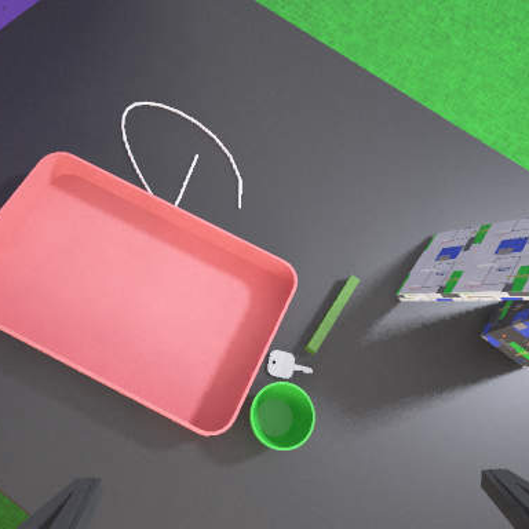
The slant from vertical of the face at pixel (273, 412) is 90 deg.
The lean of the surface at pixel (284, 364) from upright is 90 deg.
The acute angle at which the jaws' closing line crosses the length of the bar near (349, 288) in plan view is 55 deg.
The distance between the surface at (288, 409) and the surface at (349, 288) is 13.7 cm.
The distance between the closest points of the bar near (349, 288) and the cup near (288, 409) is 4.6 cm.
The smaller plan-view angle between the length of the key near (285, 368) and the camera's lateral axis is 11 deg.
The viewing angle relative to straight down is 23 deg.
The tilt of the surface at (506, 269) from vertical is 24 deg.
